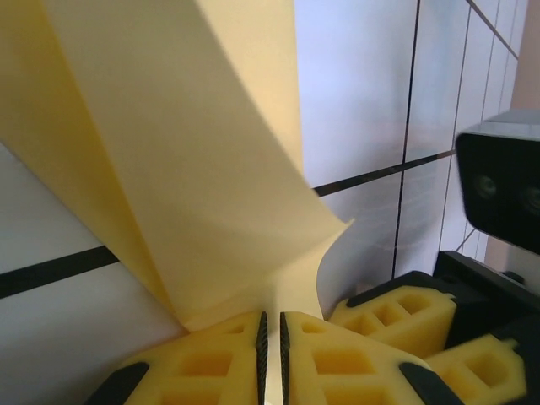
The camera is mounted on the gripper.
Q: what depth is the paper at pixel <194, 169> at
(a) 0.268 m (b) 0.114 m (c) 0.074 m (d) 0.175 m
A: c
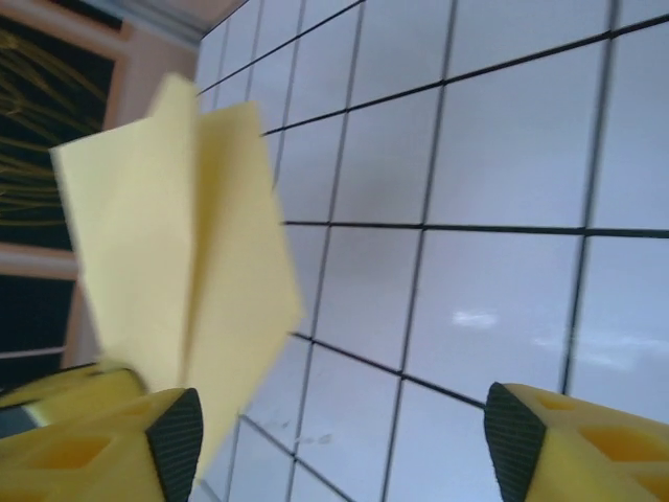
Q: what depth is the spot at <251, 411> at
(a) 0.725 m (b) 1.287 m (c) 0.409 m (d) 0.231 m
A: c
